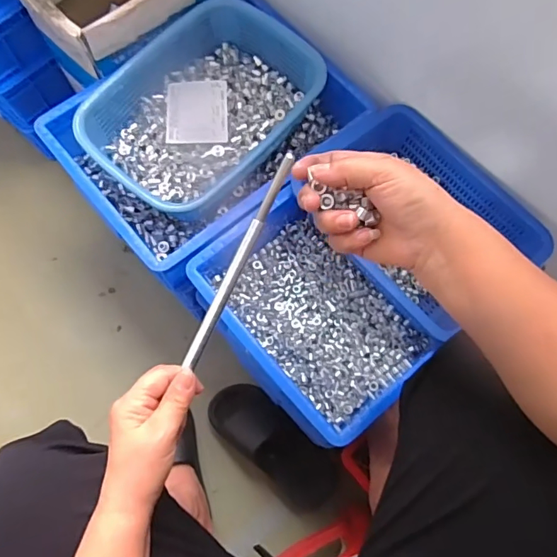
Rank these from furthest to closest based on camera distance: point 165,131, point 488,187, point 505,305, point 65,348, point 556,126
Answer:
point 65,348
point 165,131
point 488,187
point 556,126
point 505,305

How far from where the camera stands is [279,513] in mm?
798

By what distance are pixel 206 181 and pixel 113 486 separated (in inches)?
17.60

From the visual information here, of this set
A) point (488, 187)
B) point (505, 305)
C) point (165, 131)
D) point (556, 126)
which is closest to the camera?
point (505, 305)

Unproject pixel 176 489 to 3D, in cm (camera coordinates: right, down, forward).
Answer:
(-14.8, 30.6, 67.3)

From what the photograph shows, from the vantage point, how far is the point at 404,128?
70.6 cm

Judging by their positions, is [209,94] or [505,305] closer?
[505,305]

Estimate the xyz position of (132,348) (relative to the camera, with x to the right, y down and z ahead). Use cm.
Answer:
(-28.2, 13.4, 90.3)

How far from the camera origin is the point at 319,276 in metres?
0.712

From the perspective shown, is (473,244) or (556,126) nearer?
(473,244)

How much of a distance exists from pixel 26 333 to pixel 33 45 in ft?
1.679

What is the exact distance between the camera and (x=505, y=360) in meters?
0.340

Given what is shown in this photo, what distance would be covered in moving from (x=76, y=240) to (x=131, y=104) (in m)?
0.333

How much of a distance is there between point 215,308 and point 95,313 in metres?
0.610

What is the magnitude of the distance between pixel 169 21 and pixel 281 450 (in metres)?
0.702

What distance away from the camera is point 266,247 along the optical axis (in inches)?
28.30

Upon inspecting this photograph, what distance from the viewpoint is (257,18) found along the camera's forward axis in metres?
0.723

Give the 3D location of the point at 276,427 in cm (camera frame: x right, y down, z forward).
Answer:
(-0.4, 24.5, 76.5)

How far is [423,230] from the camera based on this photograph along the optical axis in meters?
0.346

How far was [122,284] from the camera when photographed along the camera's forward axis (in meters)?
0.934

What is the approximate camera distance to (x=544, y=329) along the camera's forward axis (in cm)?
31.4

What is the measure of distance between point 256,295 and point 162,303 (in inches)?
11.86
